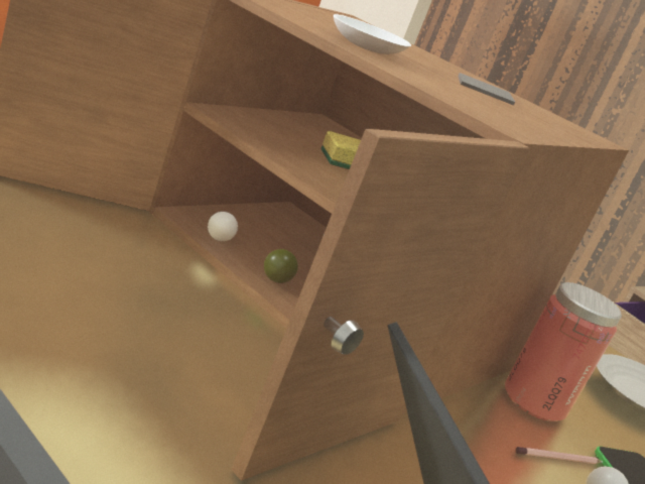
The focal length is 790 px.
> The point at [509, 352] is less than 2 m from camera, true?
Yes
> What depth would a depth sensor at the camera report for the point at [526, 409]? Give it in m.
0.94
> What's the length of the vector from the tile near [486, 89] to the point at [316, 92]? Give it in m.
0.33
> Is the ball near [280, 265] at less than 0.7 m from the camera?
No
> Distance of the point at [614, 448] from the lens? Give it in m.
0.95
> Tell me: the point at [324, 384] or the jar near [562, 352], which is nearer the camera?
point at [324, 384]
